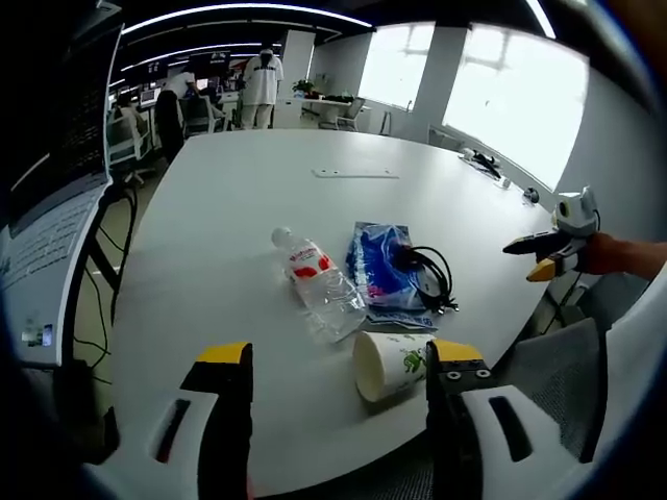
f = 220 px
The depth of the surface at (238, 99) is 81.3 inches.
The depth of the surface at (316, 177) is 22.2 inches.
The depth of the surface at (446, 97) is 89.1 inches.
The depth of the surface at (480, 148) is 83.1 inches.
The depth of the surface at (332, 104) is 124.0 inches.
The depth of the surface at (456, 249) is 17.3 inches.
